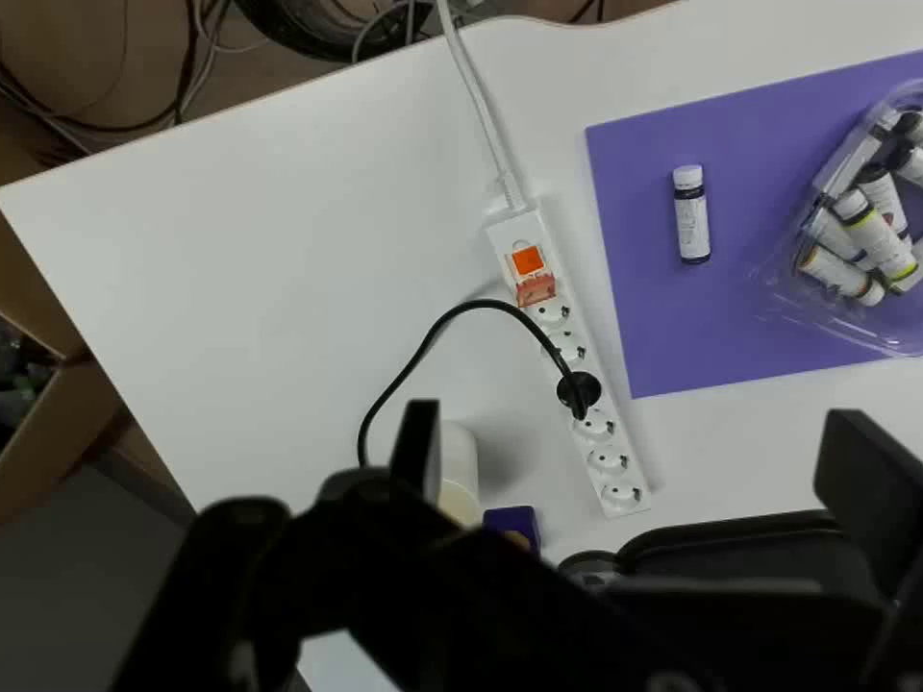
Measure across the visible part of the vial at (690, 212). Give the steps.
True size: about 8.0 cm
Opposite edges: (686, 165), (696, 264)
Size in the image = sqrt((696 - 686)^2 + (264 - 165)^2) = 100 px
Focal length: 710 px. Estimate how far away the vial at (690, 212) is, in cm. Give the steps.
Depth = focal length * true size / size in the image = 710 * 8.0 / 100 = 56.8 cm
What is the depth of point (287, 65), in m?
1.350
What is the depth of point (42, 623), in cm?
137.0
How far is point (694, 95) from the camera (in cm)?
54.4
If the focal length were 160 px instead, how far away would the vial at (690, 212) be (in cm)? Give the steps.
Depth = focal length * true size / size in the image = 160 * 8.0 / 100 = 12.8 cm
